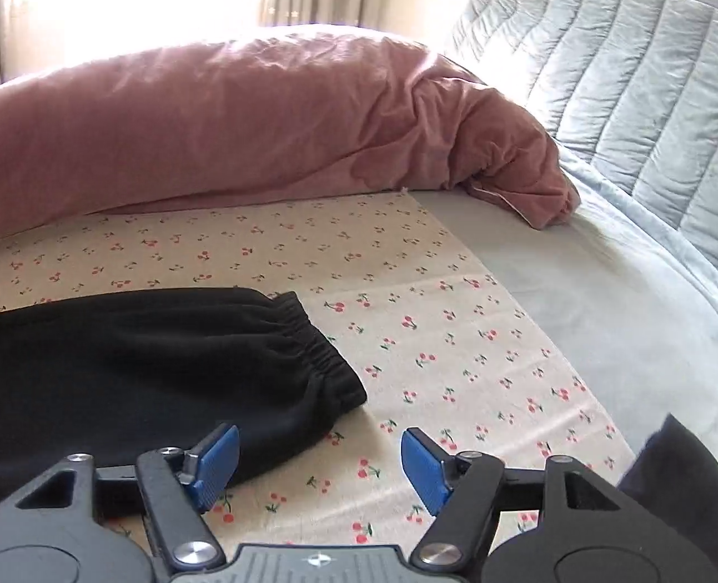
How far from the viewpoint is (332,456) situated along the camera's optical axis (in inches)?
8.65

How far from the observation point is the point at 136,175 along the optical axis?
378 mm

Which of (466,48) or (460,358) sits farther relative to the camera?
(466,48)

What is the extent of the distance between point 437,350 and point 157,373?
0.656 feet

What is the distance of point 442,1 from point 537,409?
1.737m

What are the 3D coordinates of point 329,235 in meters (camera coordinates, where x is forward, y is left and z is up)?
(0.418, 0.030, 0.058)

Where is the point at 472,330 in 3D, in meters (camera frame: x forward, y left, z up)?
(0.331, -0.095, -0.031)

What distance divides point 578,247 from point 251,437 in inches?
20.05

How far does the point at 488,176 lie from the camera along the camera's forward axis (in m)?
0.571

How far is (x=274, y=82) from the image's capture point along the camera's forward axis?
1.349 ft

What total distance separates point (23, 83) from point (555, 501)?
0.533m

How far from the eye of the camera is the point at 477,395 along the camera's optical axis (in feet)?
0.902

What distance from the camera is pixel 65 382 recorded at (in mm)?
208

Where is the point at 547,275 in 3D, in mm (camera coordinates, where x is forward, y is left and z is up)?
(436, -216, 23)

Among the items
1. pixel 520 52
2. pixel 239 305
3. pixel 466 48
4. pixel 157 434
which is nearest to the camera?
pixel 157 434

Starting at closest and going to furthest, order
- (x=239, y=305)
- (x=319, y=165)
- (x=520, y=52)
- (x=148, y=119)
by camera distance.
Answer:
(x=239, y=305)
(x=148, y=119)
(x=319, y=165)
(x=520, y=52)

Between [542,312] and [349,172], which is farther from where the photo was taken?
[349,172]

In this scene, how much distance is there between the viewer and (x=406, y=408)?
0.842ft

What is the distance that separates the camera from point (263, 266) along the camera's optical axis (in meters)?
0.357

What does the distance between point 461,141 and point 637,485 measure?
47.4 cm

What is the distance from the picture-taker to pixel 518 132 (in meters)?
0.531

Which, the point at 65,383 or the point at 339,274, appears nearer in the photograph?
the point at 65,383

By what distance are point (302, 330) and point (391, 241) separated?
0.622 feet
